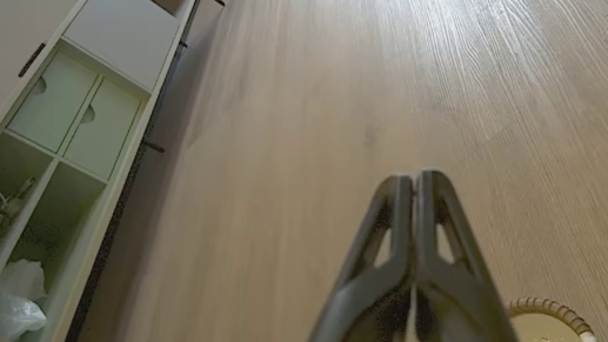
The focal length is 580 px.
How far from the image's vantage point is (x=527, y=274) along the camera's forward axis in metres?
0.636

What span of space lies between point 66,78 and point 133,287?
0.635 meters

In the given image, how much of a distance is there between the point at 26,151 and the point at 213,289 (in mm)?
680

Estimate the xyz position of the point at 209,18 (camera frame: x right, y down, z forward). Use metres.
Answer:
(-0.446, -0.733, 2.833)

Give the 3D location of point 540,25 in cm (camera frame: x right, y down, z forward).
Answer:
(35.2, -21.6, 81.0)

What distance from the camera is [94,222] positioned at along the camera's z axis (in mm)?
1653

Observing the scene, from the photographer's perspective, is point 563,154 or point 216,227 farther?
point 216,227

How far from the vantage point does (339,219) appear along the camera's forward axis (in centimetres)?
102.2

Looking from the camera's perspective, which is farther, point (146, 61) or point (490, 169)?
point (146, 61)

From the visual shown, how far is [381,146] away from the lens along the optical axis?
1025 mm

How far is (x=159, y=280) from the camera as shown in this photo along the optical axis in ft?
5.187

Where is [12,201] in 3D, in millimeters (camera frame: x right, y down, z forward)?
(-743, 71, 1671)

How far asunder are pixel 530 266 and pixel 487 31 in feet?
1.471

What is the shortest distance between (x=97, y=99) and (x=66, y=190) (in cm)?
29.9

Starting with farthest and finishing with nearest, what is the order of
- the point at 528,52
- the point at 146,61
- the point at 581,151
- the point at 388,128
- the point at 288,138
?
the point at 146,61 > the point at 288,138 > the point at 388,128 > the point at 528,52 > the point at 581,151

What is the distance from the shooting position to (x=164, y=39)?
217.8 centimetres

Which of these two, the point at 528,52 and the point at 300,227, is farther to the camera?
the point at 300,227

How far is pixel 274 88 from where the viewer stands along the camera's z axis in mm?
1623

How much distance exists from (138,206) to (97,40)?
559mm

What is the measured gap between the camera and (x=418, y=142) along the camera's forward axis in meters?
0.934

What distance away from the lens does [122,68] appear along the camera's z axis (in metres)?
1.934

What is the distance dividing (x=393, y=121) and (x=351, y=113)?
0.165m

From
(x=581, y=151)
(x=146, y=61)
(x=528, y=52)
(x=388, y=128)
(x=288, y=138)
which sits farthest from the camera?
(x=146, y=61)
